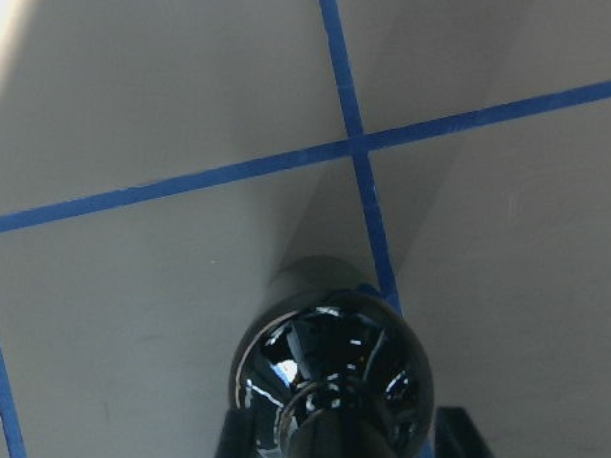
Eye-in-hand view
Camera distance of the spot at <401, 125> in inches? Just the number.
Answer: 14
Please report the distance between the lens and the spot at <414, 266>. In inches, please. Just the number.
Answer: 14
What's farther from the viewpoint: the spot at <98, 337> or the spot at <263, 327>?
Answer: spot at <98, 337>
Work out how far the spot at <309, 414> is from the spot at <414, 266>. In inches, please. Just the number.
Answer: 8
